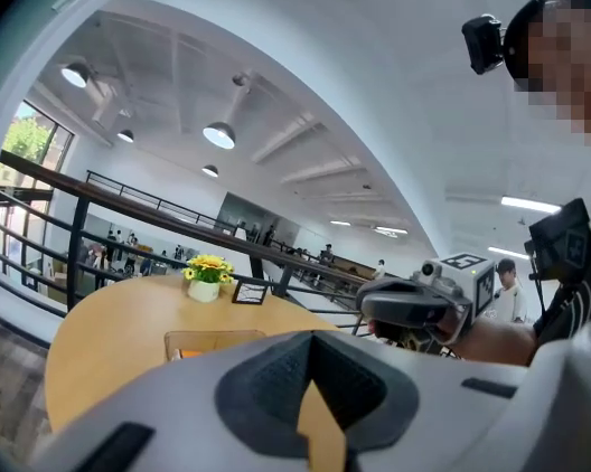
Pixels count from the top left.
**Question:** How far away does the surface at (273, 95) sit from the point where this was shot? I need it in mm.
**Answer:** 2669 mm

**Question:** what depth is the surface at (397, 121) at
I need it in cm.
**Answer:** 165.3 cm

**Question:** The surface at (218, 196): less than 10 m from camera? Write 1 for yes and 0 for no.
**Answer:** 1

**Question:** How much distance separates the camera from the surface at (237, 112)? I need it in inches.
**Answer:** 132.8 in

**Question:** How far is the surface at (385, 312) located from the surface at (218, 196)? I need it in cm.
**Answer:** 640.1 cm

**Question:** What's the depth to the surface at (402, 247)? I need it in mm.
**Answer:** 5134 mm

